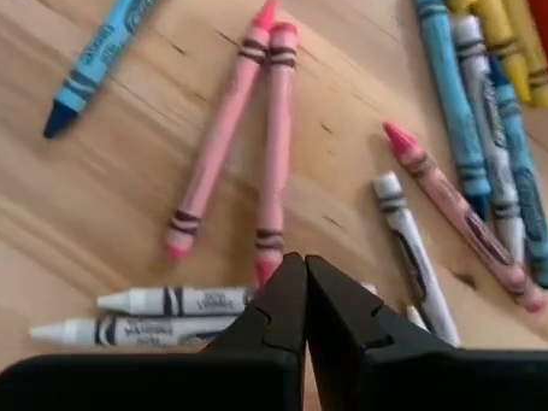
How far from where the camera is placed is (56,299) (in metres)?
0.128

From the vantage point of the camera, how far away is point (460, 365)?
35 millimetres

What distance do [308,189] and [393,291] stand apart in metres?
0.049

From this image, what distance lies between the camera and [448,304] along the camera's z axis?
0.148 metres

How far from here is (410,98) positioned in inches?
5.73

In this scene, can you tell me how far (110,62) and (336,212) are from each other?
0.302 ft

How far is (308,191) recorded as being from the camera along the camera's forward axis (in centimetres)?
14.0

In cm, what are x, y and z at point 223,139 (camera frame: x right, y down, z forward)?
(-1.7, -2.2, 13.3)

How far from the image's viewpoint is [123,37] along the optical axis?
12.6 centimetres

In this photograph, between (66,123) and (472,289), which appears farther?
(472,289)

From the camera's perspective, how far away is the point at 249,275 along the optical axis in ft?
0.449

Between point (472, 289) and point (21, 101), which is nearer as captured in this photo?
point (21, 101)

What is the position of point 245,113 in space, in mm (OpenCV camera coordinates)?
(-10, -32, 137)

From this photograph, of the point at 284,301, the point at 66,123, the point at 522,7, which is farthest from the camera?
the point at 522,7

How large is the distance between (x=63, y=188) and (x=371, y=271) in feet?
0.363

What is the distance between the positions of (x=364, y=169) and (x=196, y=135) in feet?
0.200

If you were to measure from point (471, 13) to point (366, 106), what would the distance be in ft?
0.177

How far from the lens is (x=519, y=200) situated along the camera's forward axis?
145 millimetres

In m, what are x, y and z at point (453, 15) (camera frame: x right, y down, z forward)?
(0.067, -0.071, 0.144)

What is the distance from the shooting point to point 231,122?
0.133 metres

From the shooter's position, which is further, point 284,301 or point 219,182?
point 219,182

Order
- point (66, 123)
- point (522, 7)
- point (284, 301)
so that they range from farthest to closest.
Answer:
point (522, 7)
point (66, 123)
point (284, 301)
